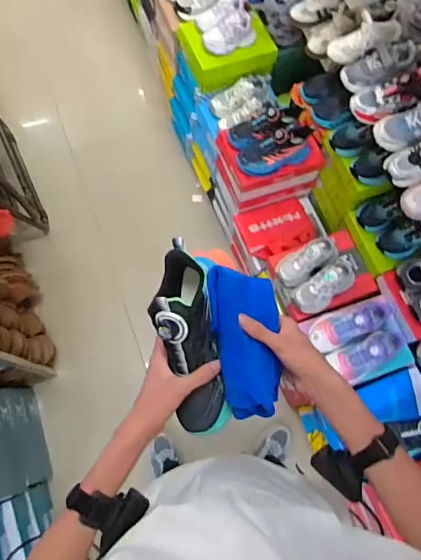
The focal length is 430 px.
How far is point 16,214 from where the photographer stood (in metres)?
1.55

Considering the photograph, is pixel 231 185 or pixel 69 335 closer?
pixel 231 185

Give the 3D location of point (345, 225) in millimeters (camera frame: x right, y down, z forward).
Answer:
(430, -174, 1358)

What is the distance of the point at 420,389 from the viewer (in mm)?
1212

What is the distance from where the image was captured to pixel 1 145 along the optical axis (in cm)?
176.6

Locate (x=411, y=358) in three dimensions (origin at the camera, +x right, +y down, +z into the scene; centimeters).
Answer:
(57.1, 22.3, 121.9)

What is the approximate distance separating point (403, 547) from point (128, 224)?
1645 mm

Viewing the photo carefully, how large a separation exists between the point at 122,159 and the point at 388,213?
1201 millimetres

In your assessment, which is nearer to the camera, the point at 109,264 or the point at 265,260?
the point at 265,260

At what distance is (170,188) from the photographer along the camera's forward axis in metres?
1.92

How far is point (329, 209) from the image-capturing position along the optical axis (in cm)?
141.9

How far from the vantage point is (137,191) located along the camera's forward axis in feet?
6.29

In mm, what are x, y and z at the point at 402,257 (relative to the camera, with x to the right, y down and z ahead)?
(555, -64, 1233)

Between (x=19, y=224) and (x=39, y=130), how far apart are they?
0.51 m

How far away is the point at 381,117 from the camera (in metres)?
1.08

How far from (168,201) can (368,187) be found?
0.95 meters

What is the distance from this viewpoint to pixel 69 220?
1.85 m

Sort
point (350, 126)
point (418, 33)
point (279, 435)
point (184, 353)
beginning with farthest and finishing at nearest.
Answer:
point (279, 435), point (350, 126), point (418, 33), point (184, 353)

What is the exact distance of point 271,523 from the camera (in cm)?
43.3

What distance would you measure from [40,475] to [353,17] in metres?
1.73

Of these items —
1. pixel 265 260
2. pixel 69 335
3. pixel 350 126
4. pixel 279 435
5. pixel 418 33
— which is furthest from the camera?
pixel 69 335

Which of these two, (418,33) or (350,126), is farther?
(350,126)

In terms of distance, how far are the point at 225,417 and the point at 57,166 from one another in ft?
5.52
